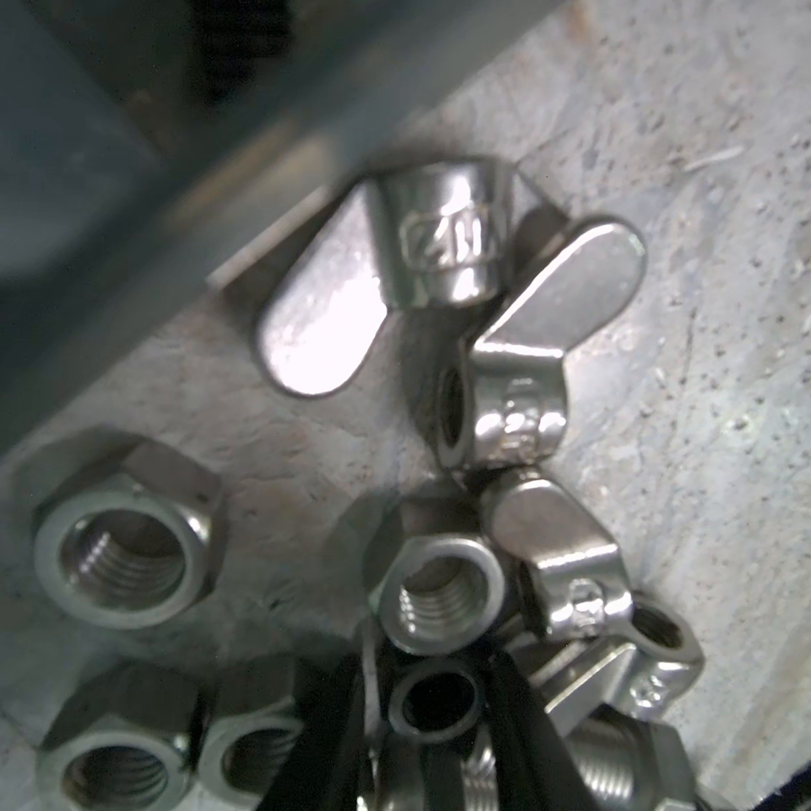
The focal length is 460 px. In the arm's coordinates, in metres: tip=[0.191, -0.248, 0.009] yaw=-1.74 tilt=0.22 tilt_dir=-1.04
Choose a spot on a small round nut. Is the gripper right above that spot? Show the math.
Small round nut: pixel (433, 722)
Spot straight below the gripper: (416, 680)
Gap right in the picture ~ 0.002 m
Gap up in the picture ~ -0.004 m
Picture right, in the arm's axes = (cos(yaw), sin(yaw)) = (cos(-1.74), sin(-1.74)) = (-0.168, -0.986)
Picture up, in the arm's axes = (-sin(yaw), cos(yaw)) = (0.986, -0.168)
Move = gap right * picture right + gap up * picture up = 0.002 * (-0.168, -0.986) + (-0.004) * (0.986, -0.168) = (-0.004, -0.001) m
Target = tip + move = (0.191, -0.248) + (-0.004, -0.001) = (0.187, -0.249) m
Distance to move = sqrt((-0.004)**2 + (-0.001)**2) = 0.004 m
Lined up (within 0.02 m)? 0.004 < 0.02, so yes
